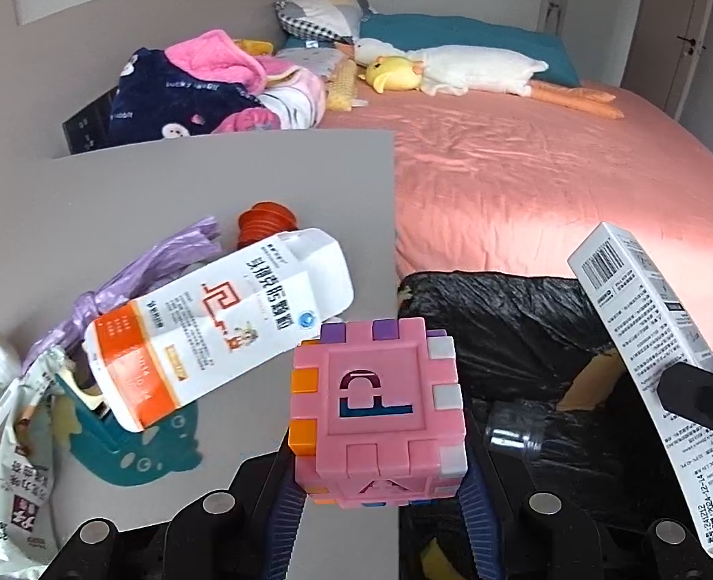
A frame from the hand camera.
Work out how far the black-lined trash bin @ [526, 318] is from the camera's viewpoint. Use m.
0.422 metres.
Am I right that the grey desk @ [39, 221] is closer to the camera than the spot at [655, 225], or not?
Yes.
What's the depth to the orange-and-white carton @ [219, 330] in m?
0.198 metres.
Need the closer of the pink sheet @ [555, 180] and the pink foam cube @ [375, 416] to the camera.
The pink foam cube.
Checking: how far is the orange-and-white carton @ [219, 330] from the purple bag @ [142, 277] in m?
0.077 metres.
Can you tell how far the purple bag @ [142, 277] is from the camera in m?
0.233 metres.
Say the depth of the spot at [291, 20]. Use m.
1.561 metres.
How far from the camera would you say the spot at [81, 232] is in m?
0.343 metres.
